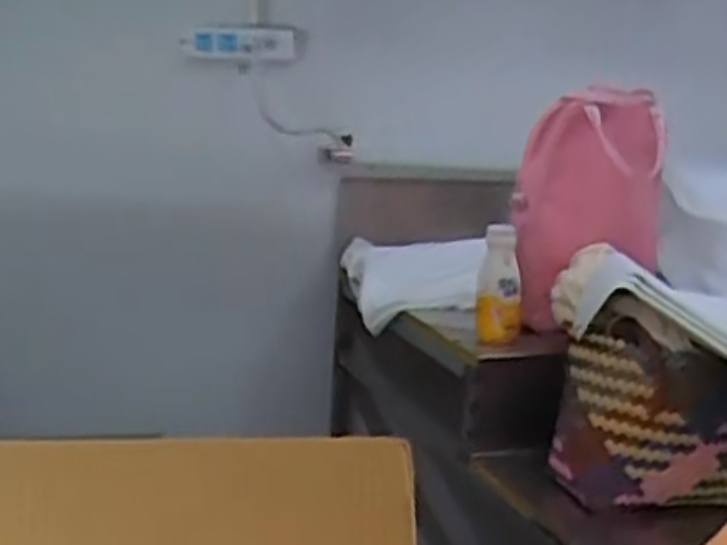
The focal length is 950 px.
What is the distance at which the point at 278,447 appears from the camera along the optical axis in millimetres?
497

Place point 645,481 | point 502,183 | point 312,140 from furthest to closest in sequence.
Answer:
point 502,183 > point 312,140 > point 645,481

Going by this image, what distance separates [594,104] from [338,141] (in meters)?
0.64

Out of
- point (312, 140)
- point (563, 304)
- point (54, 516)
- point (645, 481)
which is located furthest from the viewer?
point (312, 140)

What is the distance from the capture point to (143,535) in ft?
1.61

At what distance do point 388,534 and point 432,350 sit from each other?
88.7 centimetres

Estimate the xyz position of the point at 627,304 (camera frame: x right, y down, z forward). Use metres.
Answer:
(0.304, 0.037, 1.099)

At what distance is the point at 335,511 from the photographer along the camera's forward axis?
510 millimetres

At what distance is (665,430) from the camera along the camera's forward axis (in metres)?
1.08

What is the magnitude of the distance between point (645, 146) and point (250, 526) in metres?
1.12

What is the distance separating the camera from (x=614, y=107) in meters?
1.42

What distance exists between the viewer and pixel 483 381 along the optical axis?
1.27 m

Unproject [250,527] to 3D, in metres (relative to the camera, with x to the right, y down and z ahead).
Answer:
(-0.060, 0.135, 0.501)

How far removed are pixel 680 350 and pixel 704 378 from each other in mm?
43

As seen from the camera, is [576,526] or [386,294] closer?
[576,526]

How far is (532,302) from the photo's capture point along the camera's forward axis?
4.422 feet

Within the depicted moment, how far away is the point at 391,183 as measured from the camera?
6.363 ft

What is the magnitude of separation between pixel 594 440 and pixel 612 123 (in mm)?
525

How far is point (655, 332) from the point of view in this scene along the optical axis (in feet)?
3.52

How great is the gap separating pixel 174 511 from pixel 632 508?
75.3 centimetres

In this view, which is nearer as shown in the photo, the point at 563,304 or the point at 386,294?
the point at 563,304

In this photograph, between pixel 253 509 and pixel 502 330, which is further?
pixel 502 330

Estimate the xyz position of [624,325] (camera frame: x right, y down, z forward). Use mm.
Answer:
(307, 63, 1123)
